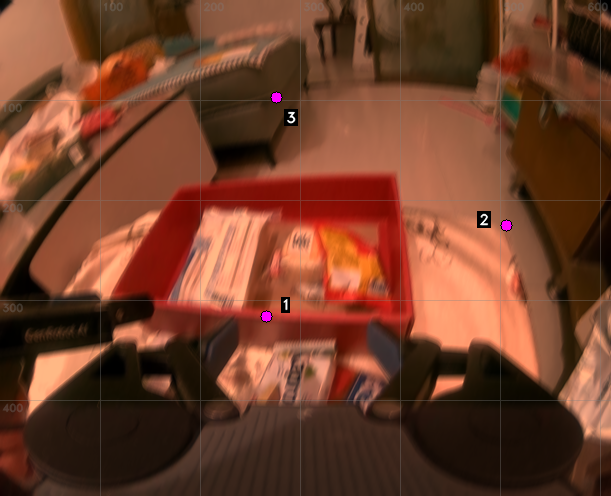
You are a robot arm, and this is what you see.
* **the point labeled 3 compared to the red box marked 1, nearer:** red box marked 1
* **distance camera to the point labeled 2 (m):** 0.633
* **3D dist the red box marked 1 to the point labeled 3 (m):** 0.845
